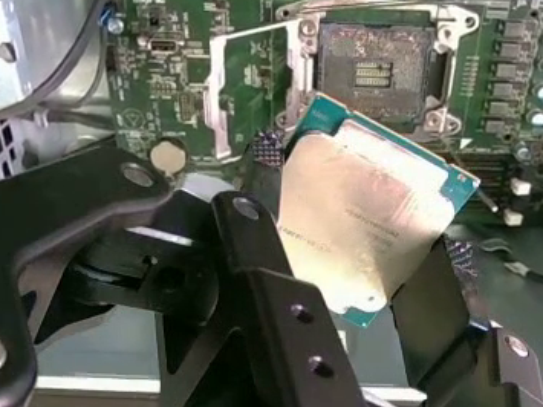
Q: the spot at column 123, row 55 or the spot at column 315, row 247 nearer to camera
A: the spot at column 315, row 247
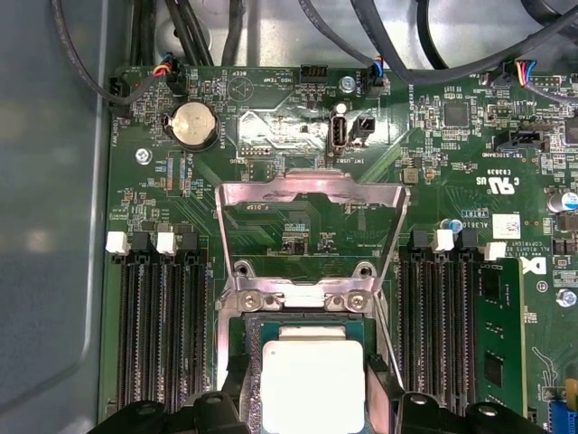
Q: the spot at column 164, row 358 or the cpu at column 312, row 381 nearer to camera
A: the cpu at column 312, row 381
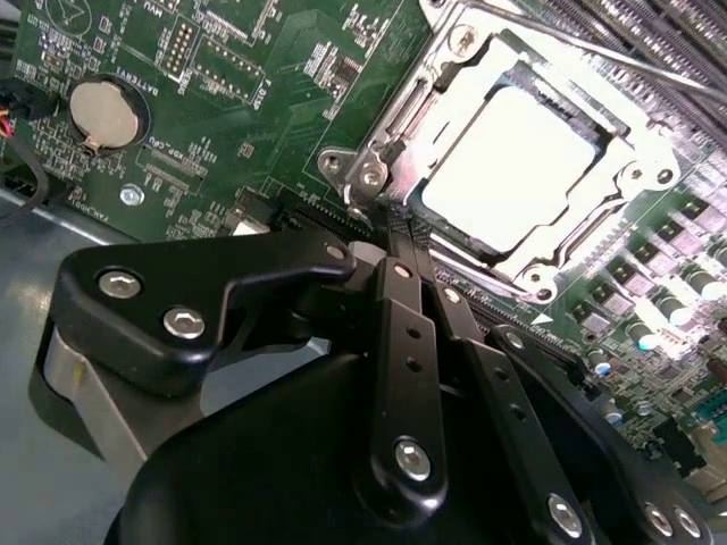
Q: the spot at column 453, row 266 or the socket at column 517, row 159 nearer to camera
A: the socket at column 517, row 159
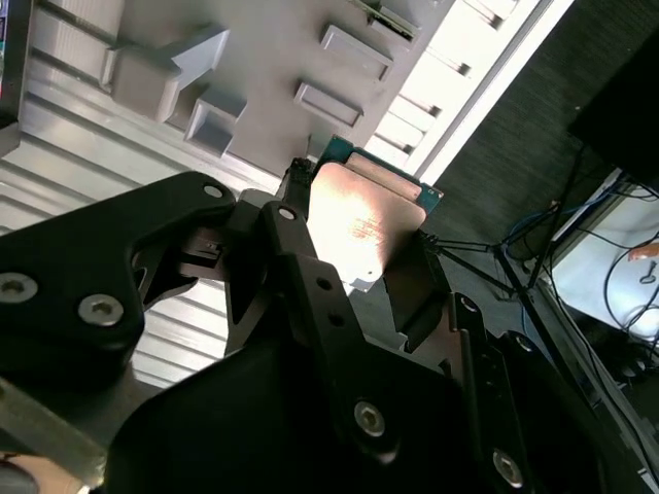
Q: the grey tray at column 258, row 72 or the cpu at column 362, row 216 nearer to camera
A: the cpu
